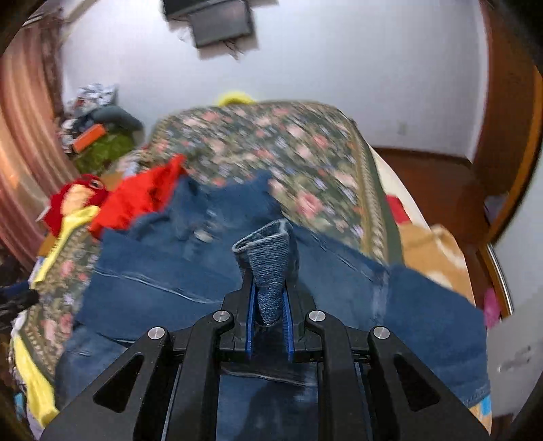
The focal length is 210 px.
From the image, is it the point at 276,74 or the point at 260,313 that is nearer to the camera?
the point at 260,313

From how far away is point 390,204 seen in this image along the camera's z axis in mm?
377

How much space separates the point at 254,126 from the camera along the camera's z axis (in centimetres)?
62.7

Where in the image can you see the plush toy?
(74, 196)

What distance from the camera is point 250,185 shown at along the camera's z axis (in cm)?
33.5

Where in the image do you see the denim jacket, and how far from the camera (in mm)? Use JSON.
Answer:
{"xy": [152, 281], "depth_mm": 253}

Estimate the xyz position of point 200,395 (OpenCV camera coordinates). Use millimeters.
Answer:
(-17, 45, 40)

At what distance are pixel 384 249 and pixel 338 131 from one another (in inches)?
16.90

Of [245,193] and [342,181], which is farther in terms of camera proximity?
[342,181]

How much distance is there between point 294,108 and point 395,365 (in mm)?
740

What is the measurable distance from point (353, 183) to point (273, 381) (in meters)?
0.411

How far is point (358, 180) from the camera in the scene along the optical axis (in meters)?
0.439

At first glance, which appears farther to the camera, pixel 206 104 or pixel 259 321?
pixel 206 104

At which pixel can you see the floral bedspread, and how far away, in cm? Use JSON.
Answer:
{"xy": [271, 145], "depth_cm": 52.2}

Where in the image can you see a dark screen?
[221, 26]

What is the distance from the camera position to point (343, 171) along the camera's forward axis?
0.469 metres

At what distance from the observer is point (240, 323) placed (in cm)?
7.4

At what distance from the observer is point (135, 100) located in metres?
1.278

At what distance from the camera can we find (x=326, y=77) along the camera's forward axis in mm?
1121

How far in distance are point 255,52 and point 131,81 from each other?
1038 mm

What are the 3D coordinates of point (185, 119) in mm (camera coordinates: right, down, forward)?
(-296, -390, 664)

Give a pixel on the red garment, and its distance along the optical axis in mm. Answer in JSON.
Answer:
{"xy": [135, 200], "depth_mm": 437}
